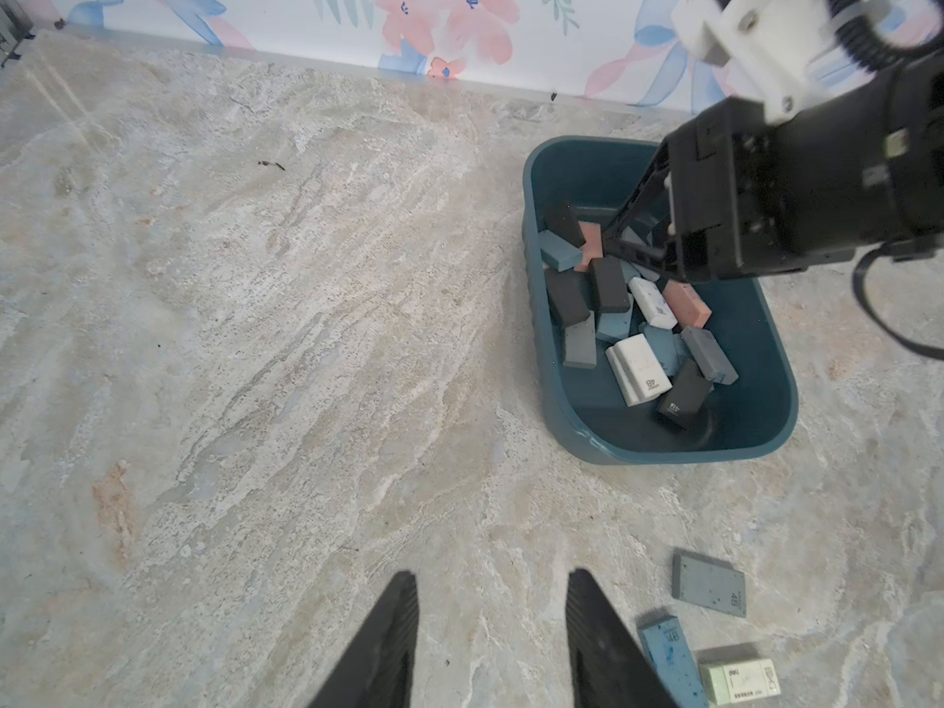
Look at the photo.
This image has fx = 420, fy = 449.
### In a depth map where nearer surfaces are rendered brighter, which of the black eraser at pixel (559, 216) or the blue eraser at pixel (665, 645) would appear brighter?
the blue eraser

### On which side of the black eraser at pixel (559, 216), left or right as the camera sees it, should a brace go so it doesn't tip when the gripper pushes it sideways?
right

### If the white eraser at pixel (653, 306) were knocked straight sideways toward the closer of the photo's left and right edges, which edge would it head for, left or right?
right

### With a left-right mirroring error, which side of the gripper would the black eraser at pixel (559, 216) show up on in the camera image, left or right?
left

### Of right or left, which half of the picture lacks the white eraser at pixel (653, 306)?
left

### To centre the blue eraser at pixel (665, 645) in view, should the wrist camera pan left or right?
right

